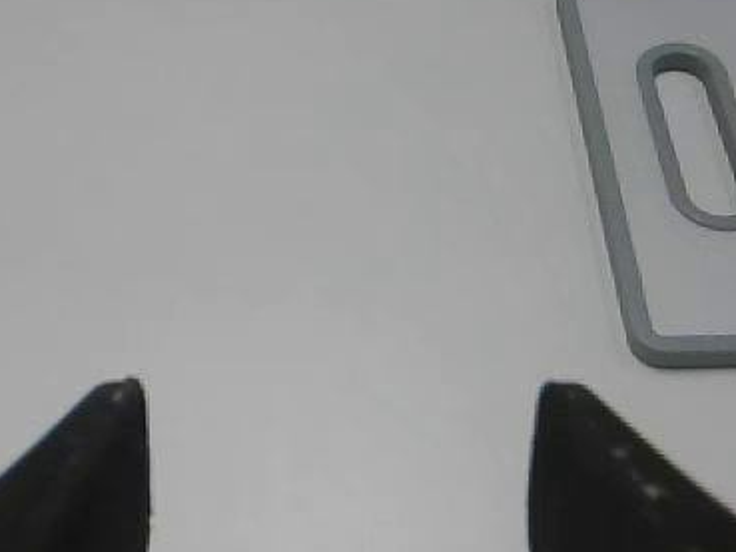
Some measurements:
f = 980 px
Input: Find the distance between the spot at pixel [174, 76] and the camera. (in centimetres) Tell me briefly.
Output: 49.5 cm or so.
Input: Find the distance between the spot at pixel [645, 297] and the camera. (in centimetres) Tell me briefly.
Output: 39.7 cm or so.
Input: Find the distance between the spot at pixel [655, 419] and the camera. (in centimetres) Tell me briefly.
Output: 37.4 cm or so.
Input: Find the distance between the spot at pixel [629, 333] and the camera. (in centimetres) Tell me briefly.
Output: 39.0 cm or so.
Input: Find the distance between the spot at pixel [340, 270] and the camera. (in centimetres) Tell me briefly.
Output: 41.9 cm or so.
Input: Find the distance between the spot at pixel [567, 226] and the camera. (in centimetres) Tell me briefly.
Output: 42.6 cm or so.
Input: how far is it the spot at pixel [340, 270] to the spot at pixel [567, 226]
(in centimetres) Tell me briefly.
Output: Roughly 10.0 cm in a straight line.
